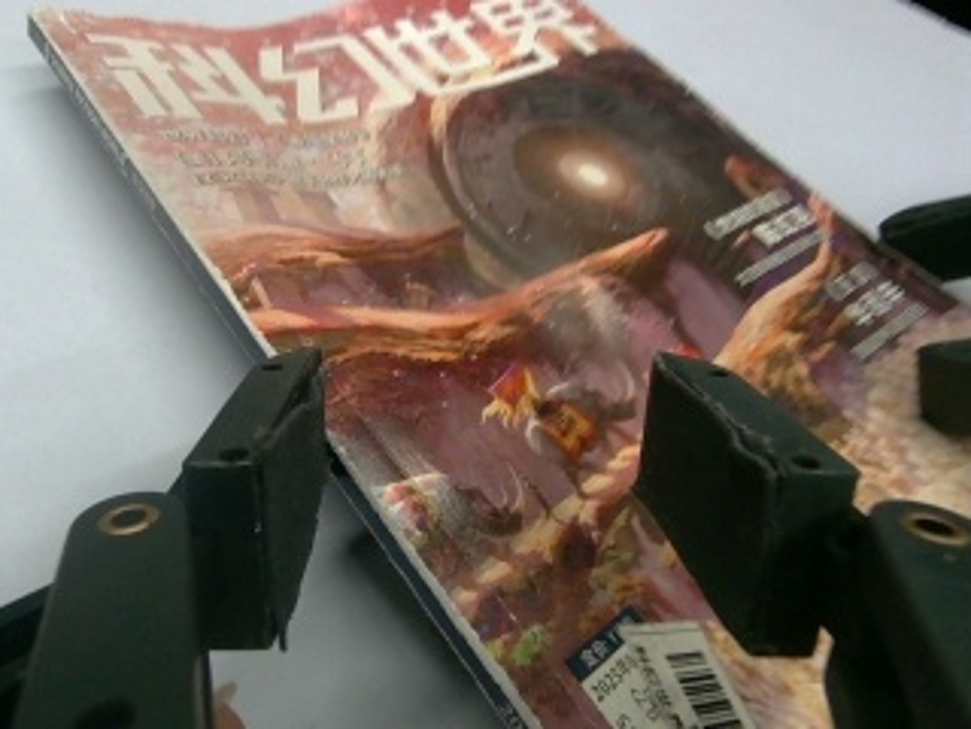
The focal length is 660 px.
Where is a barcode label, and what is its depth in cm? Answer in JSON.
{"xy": [656, 684], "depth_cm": 9.5}
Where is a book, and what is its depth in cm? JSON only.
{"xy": [459, 205], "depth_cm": 17.4}
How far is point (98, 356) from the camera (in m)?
0.133
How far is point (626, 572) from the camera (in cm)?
10.1
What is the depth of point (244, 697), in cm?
10.2
